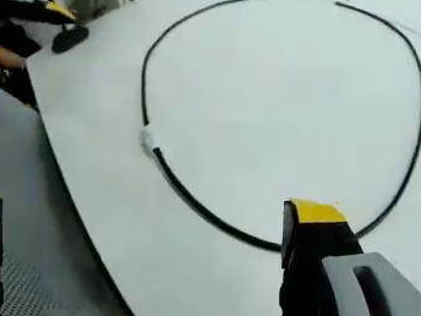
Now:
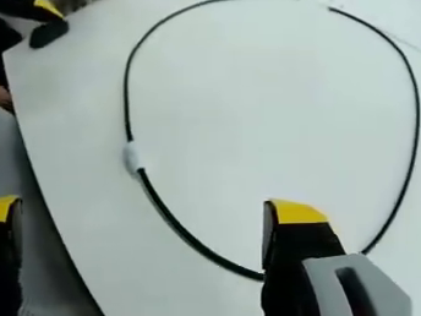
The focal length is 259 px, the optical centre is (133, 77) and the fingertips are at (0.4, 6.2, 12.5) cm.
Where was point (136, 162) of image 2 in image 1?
[151, 143]
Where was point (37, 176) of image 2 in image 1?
[62, 171]
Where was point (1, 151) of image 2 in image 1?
[26, 147]
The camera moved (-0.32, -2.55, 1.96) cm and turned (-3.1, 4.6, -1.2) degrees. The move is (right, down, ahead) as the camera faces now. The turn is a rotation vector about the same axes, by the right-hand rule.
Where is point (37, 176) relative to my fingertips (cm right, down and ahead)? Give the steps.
In image 1: (62, 171)
Lens distortion: too large to triangulate
Depth ≈ 27.5 cm
Right of the camera ≈ -11.3 cm
Down from the camera ≈ 11.7 cm
From the fingertips = (right, down, depth) − fingertips = (-11.3, 11.7, 27.5) − (0.4, 6.2, 12.5) = (-11.7, 5.5, 15.0) cm
Between the fingers? no
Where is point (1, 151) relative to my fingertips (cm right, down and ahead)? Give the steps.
In image 1: (26, 147)
Lens distortion: too large to triangulate
Depth ≈ 30.3 cm
Right of the camera ≈ -17.5 cm
Down from the camera ≈ 9.7 cm
From the fingertips = (right, down, depth) − fingertips = (-17.5, 9.7, 30.3) − (0.4, 6.2, 12.5) = (-17.9, 3.5, 17.8) cm
Between the fingers? no
